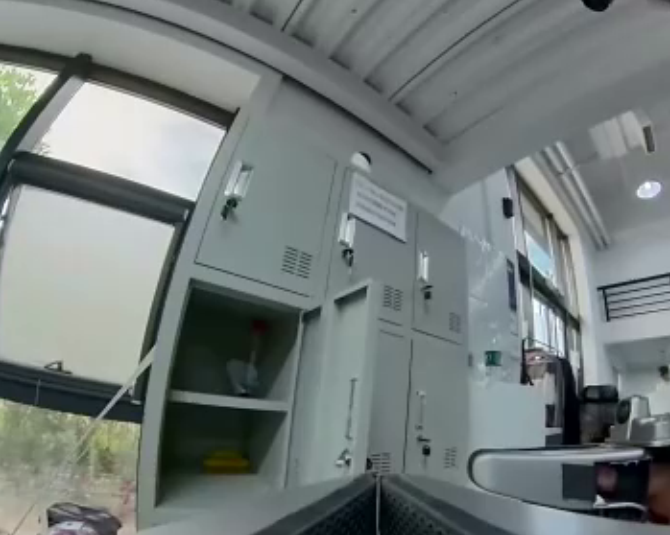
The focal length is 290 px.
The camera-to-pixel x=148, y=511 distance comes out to 0.34 meters.
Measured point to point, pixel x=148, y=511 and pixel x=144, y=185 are 1.27 meters apart.
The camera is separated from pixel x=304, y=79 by 1.49 meters.
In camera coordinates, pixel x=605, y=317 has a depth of 4.71 meters.
